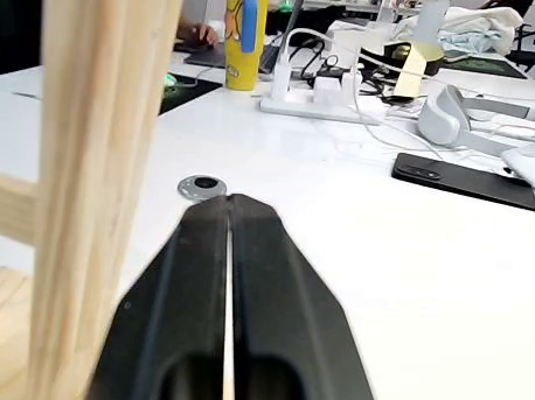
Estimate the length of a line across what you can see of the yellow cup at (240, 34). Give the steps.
Actual size ≈ 7.3 cm
Edge pixels: (225, 33), (262, 36)
Apparent size = sqrt((262 - 225)^2 + (36 - 33)^2) = 37 px
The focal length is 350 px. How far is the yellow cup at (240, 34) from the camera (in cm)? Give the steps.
Depth = focal length * actual size / apparent size = 350 * 7.3 / 37 = 69.1 cm
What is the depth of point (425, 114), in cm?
54.9
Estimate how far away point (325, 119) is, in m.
0.568
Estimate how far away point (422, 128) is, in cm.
54.1
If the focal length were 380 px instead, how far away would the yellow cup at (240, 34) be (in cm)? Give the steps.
Depth = focal length * actual size / apparent size = 380 * 7.3 / 37 = 75.0 cm
